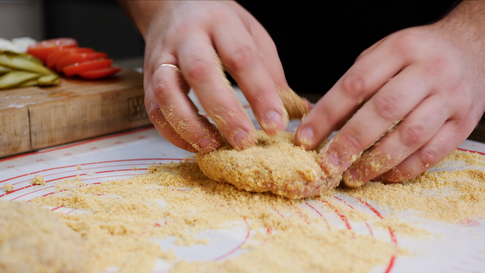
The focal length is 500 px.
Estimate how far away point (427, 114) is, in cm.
32.9
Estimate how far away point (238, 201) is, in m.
0.334
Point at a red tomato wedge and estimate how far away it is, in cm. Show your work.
Location: (79, 58)
Opposite edges: (57, 64), (105, 53)
Size in pixels = sqrt((105 - 57)**2 + (64 - 53)**2) = 49 px
Actual size ~ 5.5 cm
Distance from the camera = focal length * actual size / size in pixels = 500 * 5.5 / 49 = 56.1 cm
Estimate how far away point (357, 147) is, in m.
0.326
